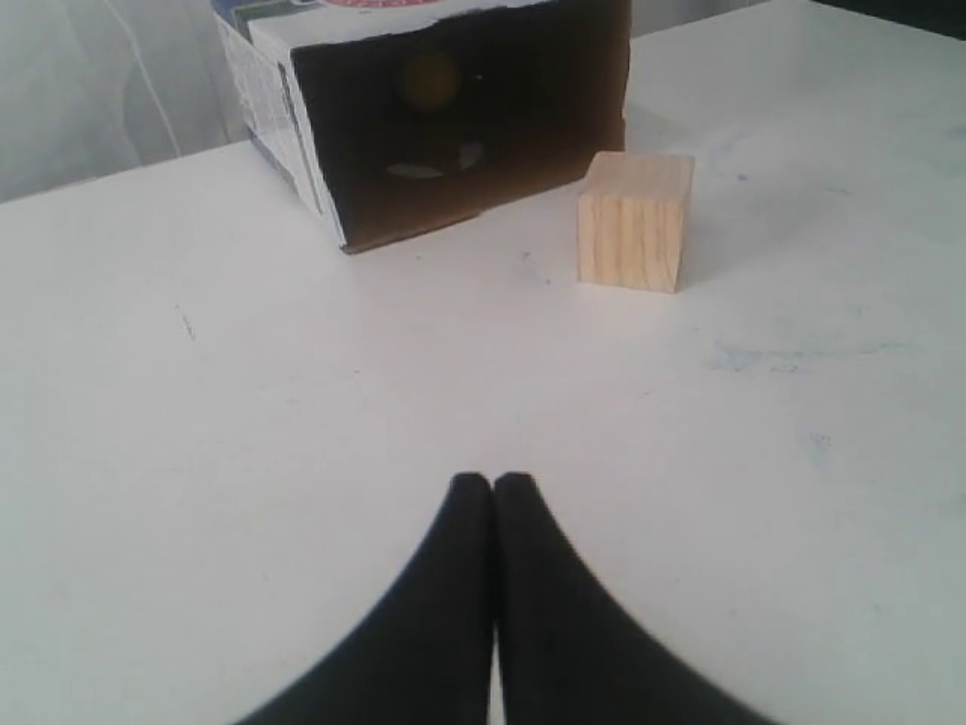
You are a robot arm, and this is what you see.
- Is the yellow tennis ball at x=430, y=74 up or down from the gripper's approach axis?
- up
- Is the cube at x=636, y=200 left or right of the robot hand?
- right
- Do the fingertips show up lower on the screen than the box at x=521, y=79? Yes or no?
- yes
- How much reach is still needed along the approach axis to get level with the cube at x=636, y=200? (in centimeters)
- 31.2 cm
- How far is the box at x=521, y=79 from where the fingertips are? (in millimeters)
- 432 mm
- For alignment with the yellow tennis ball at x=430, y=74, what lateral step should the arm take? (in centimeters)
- left 3.3 cm
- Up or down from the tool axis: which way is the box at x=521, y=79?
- up
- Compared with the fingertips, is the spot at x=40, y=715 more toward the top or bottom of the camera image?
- bottom
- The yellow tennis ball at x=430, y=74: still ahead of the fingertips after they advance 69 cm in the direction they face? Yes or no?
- no
